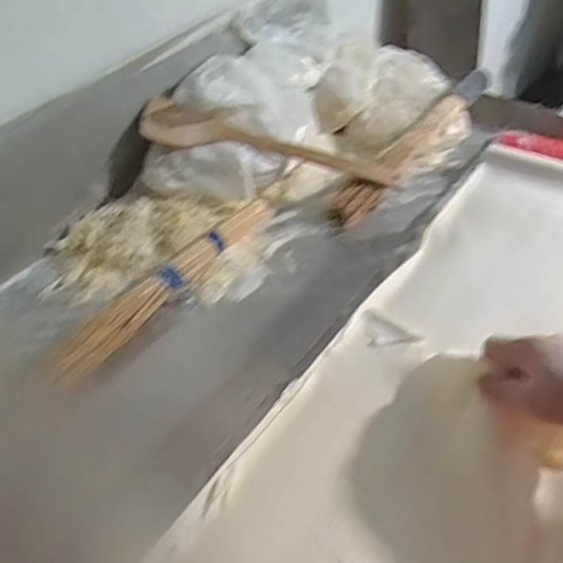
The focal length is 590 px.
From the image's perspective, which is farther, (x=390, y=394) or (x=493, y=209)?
(x=493, y=209)

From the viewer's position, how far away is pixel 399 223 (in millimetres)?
885

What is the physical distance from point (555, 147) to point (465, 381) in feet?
1.995

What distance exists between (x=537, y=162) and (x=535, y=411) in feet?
1.352

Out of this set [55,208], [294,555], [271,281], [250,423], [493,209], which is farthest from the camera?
[55,208]

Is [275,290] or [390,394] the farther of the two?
[275,290]

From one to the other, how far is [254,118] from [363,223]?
0.226 metres

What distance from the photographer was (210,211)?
33.45 inches

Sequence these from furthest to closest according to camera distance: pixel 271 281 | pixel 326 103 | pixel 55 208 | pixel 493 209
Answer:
pixel 326 103
pixel 55 208
pixel 271 281
pixel 493 209

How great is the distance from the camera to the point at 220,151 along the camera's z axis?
0.841m

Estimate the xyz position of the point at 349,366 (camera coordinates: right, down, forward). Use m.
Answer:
(0.061, 0.077, 0.536)

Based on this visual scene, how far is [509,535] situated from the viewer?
43.4cm

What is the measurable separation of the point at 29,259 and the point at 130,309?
0.820 feet

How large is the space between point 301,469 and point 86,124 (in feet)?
1.948

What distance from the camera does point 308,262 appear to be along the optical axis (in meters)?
0.816

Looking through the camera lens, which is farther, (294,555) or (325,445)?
(325,445)

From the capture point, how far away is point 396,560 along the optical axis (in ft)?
1.383

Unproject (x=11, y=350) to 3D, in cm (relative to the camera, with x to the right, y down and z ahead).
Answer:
(-32.3, 8.2, 71.1)

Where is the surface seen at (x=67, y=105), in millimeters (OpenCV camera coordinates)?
(-295, -242, 815)

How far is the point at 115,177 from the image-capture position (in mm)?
868

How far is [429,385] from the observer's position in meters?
0.514

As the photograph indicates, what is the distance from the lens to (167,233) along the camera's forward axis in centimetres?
82.5

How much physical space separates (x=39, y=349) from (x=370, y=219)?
48.9 cm
